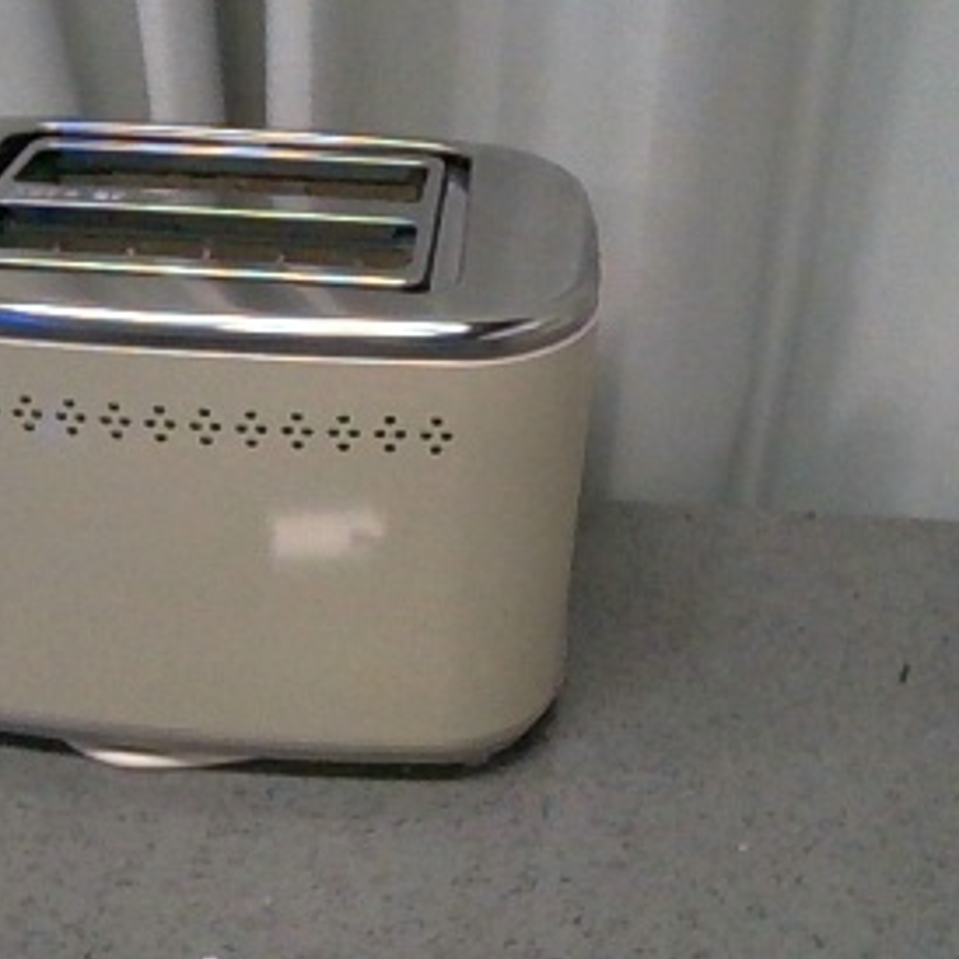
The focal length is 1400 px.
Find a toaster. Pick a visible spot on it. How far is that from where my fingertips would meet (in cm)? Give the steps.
Where the fingertips would meet: pixel (475, 733), depth ≈ 10.0 cm
Toaster: pixel (197, 442), depth ≈ 40.6 cm
Forward = object depth − fingertip depth = 40.6 − 10.0 = 30.6 cm
Right of the fingertips ≈ -5.7 cm
Down from the fingertips ≈ -1.6 cm
Distance = √(forward² + right² + down²) = √(30.6² + (-5.7)² + (-1.6)²) = 31.2 cm
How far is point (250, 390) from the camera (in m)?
0.396
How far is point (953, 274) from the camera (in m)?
0.579
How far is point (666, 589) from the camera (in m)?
0.575
